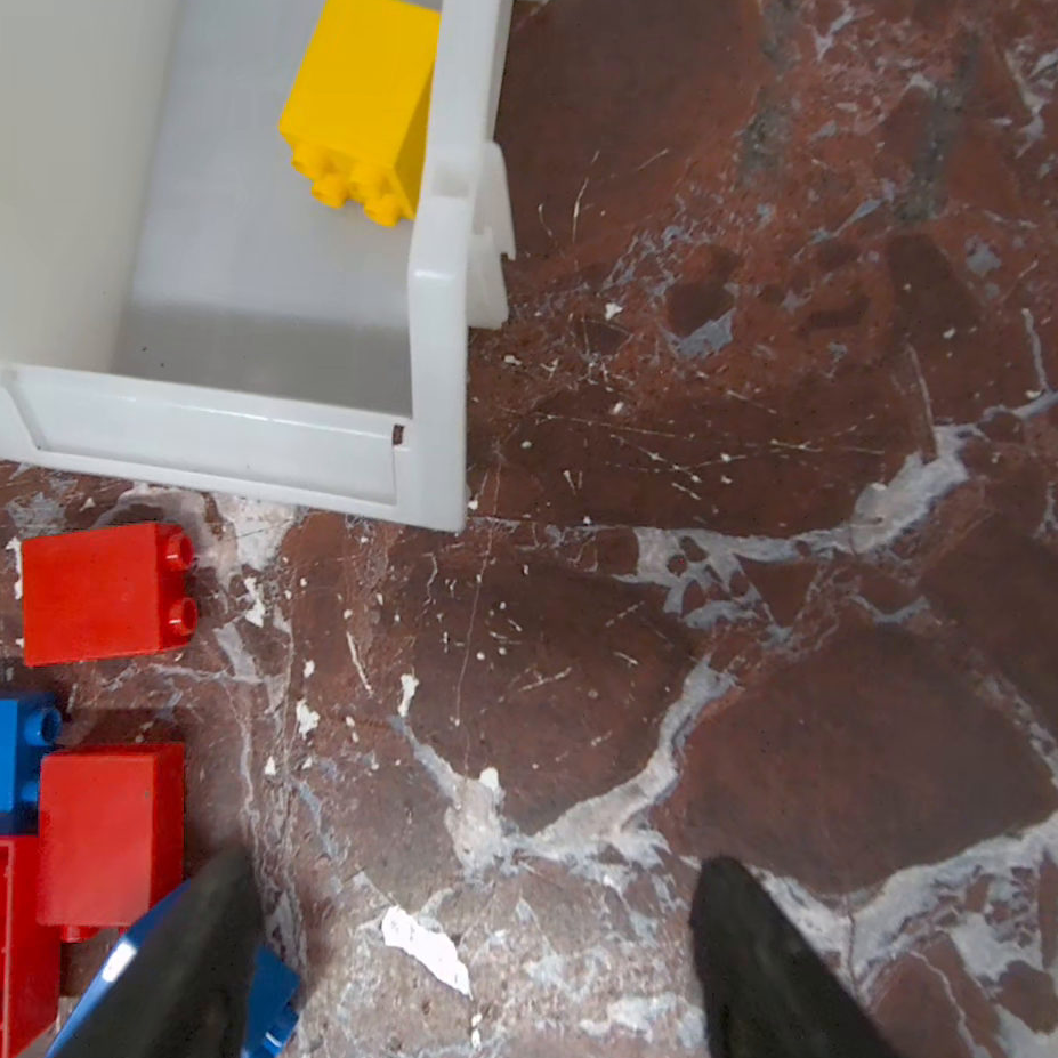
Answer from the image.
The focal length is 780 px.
If the red lego at pixel (107, 604) were exchanged with the yellow brick at pixel (358, 105), would the red lego at pixel (107, 604) have to travel leftward in the camera's view?
no
If the yellow brick at pixel (358, 105) and the red lego at pixel (107, 604) were packed in a box in reverse order from how the photo shows them, which side would the red lego at pixel (107, 604) be on, left or right?
right
Discarding the one that sits higher in the picture, which of the red lego at pixel (107, 604) or the yellow brick at pixel (358, 105) is kept?
the red lego
